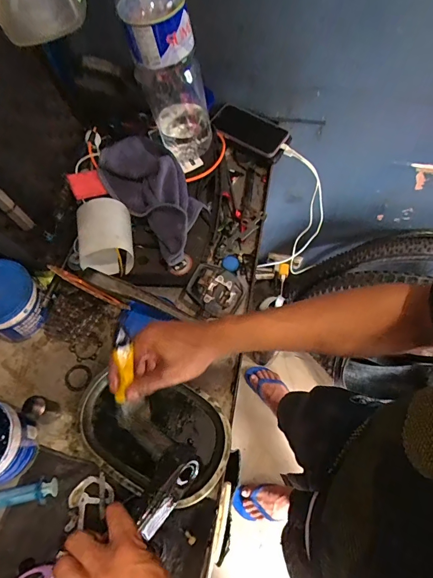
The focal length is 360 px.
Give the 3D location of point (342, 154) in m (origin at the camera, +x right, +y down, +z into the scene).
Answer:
(0.296, -0.316, 0.851)

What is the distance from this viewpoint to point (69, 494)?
49.2 centimetres

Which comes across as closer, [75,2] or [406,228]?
[75,2]

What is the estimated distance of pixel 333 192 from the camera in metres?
0.961

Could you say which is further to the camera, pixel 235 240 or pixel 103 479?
pixel 235 240

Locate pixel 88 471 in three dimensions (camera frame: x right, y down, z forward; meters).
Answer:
(-0.178, 0.253, 0.504)

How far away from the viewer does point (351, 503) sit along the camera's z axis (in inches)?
14.53

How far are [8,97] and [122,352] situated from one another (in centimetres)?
44.1

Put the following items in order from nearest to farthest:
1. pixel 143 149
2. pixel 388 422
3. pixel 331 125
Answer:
pixel 388 422
pixel 143 149
pixel 331 125

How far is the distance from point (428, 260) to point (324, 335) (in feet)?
2.423

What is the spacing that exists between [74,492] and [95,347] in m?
0.205

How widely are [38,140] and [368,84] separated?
584 mm

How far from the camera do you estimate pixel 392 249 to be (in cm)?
98.5

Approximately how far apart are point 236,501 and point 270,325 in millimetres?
1014

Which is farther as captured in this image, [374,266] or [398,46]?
[374,266]

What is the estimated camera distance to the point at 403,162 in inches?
32.73

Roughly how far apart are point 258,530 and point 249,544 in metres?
0.050

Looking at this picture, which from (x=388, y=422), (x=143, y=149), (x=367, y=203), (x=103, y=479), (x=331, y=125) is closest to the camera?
(x=388, y=422)

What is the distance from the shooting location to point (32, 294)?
549 millimetres

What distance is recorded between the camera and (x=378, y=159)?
2.757ft

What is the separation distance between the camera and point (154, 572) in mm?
351

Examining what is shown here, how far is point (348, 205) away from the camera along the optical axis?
991mm

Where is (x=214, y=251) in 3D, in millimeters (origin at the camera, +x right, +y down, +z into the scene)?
(-4, -67, 649)
